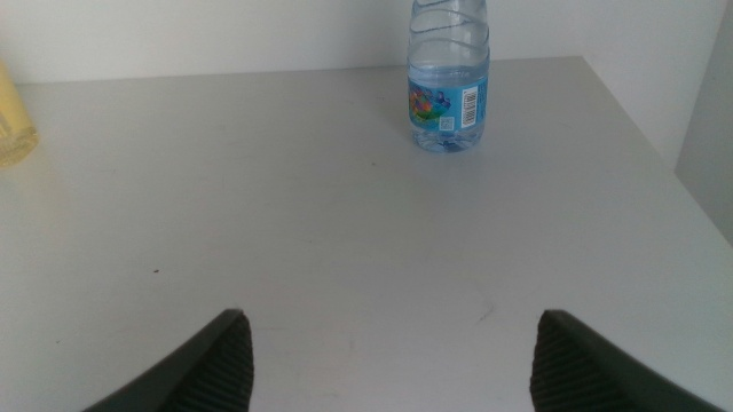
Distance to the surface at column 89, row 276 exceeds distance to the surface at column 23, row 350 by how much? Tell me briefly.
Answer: It's 4.8 cm deeper.
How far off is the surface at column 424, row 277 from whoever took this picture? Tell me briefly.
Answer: It's roughly 33.8 cm from the lens.
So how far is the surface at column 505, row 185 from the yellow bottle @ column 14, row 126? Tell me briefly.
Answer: roughly 45.0 cm
